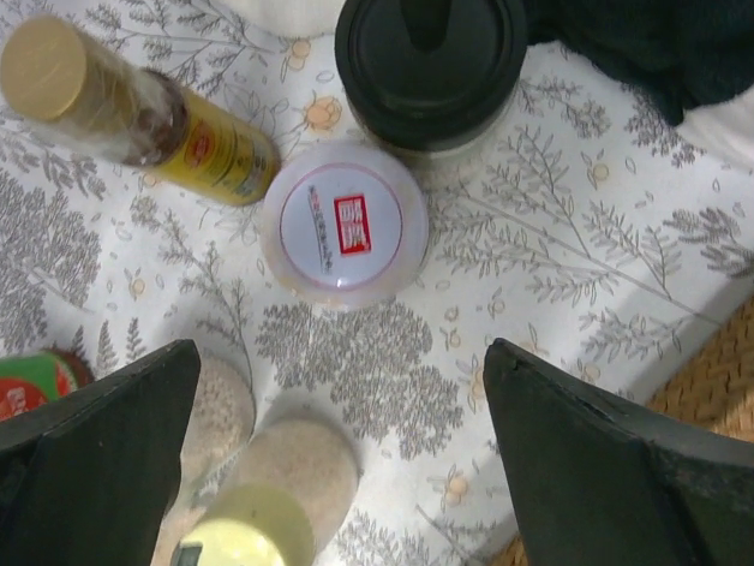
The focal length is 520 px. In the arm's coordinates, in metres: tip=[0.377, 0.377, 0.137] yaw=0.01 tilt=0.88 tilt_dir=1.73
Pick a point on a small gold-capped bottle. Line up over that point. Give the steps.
Small gold-capped bottle: pixel (105, 106)
Spot straight below the gripper: (386, 315)
Gap right in the picture ≈ -0.066 m
Gap up in the picture ≈ 0.071 m
Picture right, in the arm's axes = (cos(yaw), sin(yaw)) = (cos(0.01), sin(0.01)) = (1.000, 0.010)
Picture up, in the arm's axes = (-sin(yaw), cos(yaw)) = (-0.010, 1.000)
Move = gap right × picture right + gap up × picture up = -0.066 × (1.000, 0.010) + 0.071 × (-0.010, 1.000) = (-0.067, 0.070) m
New position = tip + move = (0.377, 0.377) + (-0.067, 0.070) = (0.310, 0.447) m
Distance to move = √((-0.067)² + 0.070²) = 0.097 m
Already lined up (within 0.02 m)? 0.097 ≥ 0.02, so no
